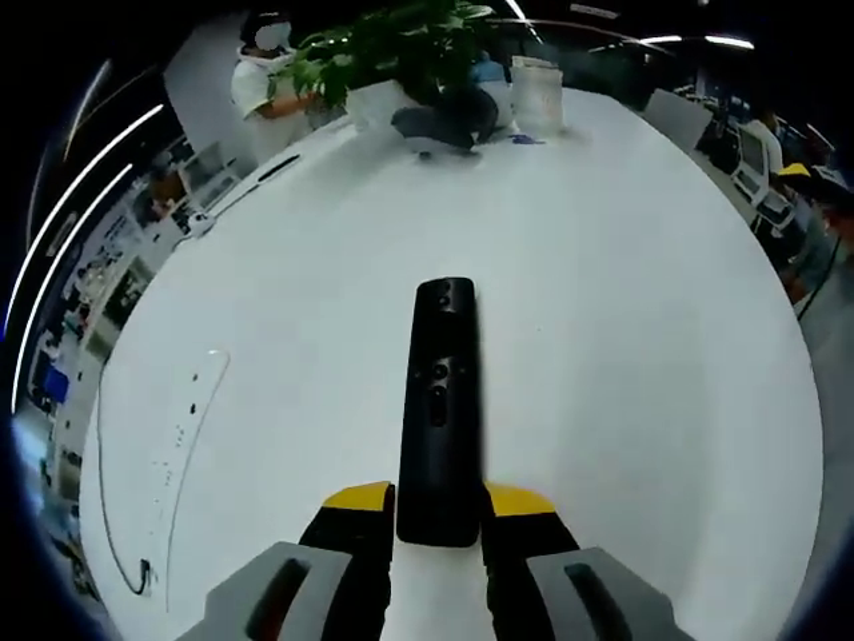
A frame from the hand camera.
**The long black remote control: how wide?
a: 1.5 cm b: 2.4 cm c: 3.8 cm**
c

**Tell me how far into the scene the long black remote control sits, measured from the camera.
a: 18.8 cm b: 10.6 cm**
b

